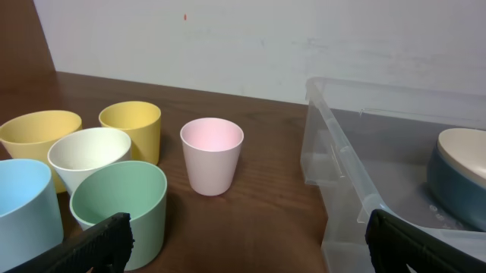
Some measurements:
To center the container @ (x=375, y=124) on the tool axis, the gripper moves 20.7 cm right and 8.1 cm down.
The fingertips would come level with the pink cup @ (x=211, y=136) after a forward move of 23.7 cm.
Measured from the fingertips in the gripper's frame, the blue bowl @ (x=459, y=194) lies 27.4 cm right, 13.0 cm down and 17.7 cm forward.
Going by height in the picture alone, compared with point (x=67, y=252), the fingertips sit higher.
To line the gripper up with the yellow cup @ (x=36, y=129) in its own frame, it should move 26.2 cm left and 5.4 cm down.
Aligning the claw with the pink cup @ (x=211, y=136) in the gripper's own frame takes 4.6 cm left and 7.7 cm down.
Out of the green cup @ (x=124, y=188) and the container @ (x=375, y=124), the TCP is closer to the green cup.
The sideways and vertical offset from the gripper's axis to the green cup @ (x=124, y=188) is 12.4 cm left and 8.7 cm down.
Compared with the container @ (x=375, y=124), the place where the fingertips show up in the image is lower.
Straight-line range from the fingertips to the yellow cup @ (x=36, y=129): 33.9 cm.
